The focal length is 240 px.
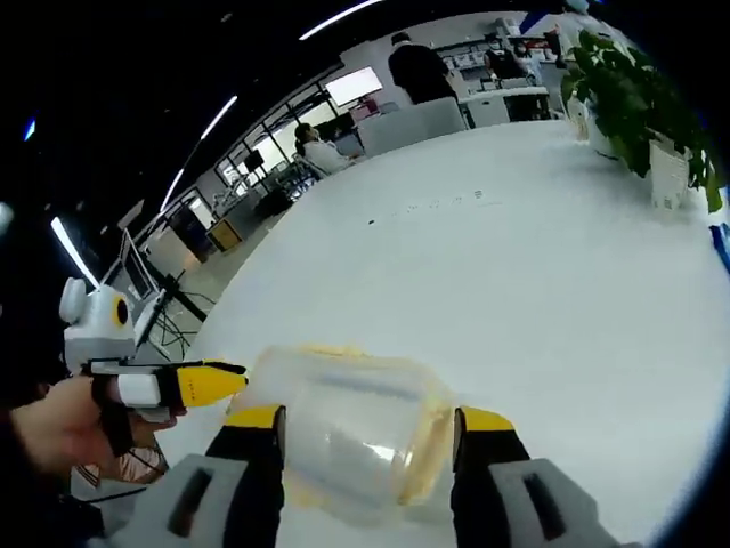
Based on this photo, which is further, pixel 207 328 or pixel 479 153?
pixel 207 328

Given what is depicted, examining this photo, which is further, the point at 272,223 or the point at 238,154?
the point at 238,154

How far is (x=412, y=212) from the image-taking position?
0.418 m

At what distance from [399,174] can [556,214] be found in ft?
1.486

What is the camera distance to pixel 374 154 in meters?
0.914

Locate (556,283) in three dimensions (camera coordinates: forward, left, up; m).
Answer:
(0.192, -0.196, 0.008)

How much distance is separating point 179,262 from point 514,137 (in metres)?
5.881

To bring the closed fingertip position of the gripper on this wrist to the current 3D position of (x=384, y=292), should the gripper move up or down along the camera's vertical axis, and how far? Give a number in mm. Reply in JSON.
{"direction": "up", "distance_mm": 53}

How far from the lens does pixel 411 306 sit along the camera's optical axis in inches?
10.67

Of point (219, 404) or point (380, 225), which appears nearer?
point (219, 404)

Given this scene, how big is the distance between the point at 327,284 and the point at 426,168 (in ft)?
1.361

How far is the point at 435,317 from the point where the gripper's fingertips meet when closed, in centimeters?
13.5

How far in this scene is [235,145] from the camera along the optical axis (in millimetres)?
4062

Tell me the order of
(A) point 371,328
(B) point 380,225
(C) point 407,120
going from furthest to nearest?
(C) point 407,120 → (B) point 380,225 → (A) point 371,328

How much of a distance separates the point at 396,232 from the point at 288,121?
4931 mm

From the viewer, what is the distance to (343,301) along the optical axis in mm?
335

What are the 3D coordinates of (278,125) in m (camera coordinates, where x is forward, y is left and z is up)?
(3.770, 1.762, 3.354)

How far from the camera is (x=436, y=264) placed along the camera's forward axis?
29.9 centimetres

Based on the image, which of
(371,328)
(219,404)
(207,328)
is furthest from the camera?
(207,328)

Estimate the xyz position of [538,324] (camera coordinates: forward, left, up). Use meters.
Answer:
(0.178, -0.159, -0.031)

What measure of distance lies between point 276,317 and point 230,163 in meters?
5.807

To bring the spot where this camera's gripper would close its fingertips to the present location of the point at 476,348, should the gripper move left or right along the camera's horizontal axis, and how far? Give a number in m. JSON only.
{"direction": "right", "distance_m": 0.089}

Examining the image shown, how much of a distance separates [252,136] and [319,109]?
1622mm

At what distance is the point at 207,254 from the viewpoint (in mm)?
4654

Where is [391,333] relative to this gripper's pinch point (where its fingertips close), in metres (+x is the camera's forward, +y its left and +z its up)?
(0.130, -0.016, 0.009)

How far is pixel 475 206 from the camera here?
0.345 meters

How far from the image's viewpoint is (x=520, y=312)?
197 millimetres
